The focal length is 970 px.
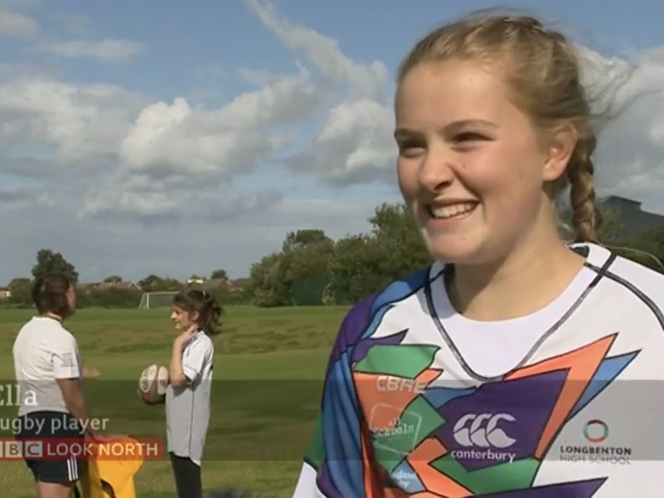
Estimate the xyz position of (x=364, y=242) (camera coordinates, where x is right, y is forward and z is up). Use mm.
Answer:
(224, 6611, 48)

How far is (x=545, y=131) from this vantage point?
1.12 meters

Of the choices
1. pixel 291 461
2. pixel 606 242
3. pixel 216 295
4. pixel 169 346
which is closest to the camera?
pixel 606 242

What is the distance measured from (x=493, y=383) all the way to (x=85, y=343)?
11650mm

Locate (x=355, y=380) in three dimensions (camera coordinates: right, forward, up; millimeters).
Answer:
(28, 1142, -155)

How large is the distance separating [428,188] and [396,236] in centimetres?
501

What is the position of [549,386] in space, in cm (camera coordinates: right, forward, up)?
(23, 104, -15)

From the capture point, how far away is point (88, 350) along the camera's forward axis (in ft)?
42.9

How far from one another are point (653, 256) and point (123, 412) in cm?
930

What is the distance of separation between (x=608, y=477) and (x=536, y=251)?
260 mm

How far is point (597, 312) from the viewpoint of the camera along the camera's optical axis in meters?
1.05

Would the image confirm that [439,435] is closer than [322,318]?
Yes

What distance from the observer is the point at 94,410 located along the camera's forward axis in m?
9.79

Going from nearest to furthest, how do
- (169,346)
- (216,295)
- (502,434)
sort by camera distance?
(502,434)
(216,295)
(169,346)

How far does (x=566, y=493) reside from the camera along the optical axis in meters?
1.02

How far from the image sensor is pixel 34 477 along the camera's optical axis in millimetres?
4396

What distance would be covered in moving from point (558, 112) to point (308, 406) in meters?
9.01

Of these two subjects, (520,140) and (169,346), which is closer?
(520,140)

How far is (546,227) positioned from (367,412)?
11.7 inches

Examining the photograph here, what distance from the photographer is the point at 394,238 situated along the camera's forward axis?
6.17 metres

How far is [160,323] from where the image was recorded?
33.1ft

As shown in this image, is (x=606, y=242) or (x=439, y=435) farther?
(x=606, y=242)

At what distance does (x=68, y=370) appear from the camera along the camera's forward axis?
4160 millimetres
